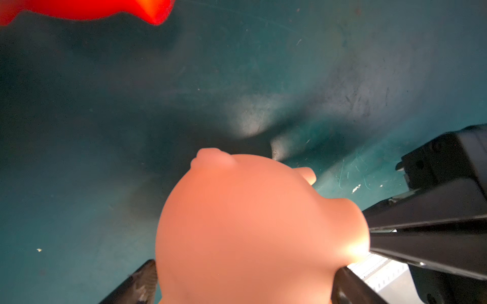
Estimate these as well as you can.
| the pig at pixel (250, 223) depth (from camera) | 79 millimetres |
| alignment offset from the gripper axis to the pig at pixel (250, 223) | 4 millimetres right, 27 millimetres up |
